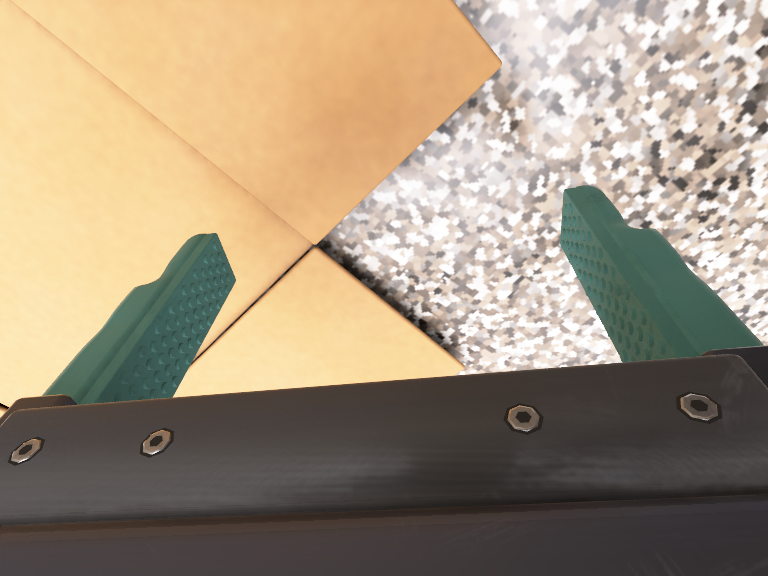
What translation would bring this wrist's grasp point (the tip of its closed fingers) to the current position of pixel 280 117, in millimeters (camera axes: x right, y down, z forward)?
(-38, -45, 14)

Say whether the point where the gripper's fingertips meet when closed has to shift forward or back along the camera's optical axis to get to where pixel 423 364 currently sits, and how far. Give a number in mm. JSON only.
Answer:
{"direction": "forward", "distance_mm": 82}

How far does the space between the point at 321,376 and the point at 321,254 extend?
75 mm

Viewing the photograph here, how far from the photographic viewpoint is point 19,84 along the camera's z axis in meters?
0.166

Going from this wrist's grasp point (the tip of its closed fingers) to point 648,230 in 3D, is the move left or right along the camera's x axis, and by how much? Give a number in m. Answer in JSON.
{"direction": "right", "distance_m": 0.063}

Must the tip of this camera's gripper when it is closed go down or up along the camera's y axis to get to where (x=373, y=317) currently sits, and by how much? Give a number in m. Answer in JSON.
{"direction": "down", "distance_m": 0.030}

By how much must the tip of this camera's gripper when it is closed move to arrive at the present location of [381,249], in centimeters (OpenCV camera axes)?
(-0.2, -0.1, 5.7)

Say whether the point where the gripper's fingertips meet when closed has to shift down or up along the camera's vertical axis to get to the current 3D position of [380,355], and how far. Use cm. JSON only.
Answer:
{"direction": "down", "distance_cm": 5.1}

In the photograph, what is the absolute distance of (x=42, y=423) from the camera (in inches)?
2.83

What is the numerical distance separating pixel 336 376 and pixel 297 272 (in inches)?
2.61

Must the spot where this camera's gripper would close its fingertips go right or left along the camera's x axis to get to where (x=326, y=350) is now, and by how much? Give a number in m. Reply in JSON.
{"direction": "left", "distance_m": 0.030}

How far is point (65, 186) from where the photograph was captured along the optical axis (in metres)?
0.189

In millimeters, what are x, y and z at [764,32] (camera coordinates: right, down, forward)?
(127, -85, 154)

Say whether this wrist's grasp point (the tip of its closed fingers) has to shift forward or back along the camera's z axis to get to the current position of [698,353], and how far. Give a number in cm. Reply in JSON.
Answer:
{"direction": "back", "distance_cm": 7.3}

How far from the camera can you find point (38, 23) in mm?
155

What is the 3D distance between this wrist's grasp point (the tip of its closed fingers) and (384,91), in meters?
0.052

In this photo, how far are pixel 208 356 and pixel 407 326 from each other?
0.105 metres

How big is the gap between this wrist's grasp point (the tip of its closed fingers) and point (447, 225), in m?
0.056

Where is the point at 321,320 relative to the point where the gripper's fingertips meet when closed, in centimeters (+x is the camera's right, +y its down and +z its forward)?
(-3.1, 3.2, 6.8)

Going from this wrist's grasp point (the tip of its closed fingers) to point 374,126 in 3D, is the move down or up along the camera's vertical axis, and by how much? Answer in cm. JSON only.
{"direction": "up", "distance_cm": 4.2}
